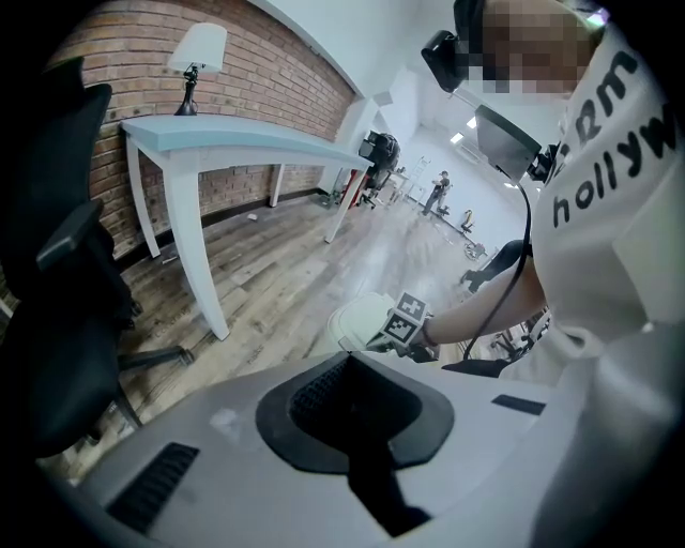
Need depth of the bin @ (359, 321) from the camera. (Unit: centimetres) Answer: 49.7
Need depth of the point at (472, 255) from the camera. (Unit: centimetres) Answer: 390.3
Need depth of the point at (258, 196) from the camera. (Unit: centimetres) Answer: 128.0
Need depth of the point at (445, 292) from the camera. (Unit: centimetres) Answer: 179.0
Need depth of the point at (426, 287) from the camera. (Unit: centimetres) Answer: 166.9
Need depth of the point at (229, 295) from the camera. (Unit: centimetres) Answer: 73.4
